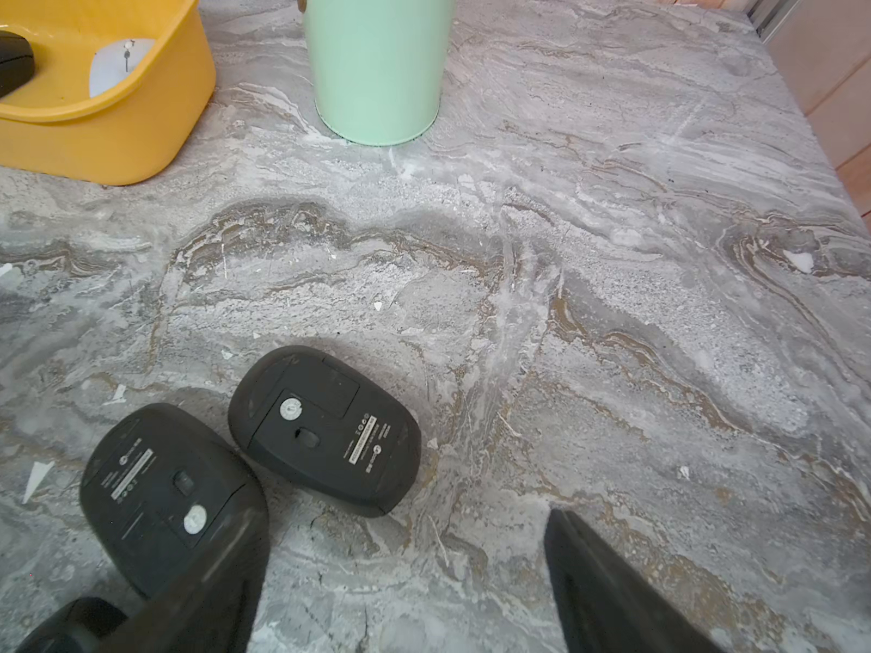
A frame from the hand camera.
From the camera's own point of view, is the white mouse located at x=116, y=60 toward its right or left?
left
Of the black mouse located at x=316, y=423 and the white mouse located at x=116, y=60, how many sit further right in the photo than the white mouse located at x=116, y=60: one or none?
one
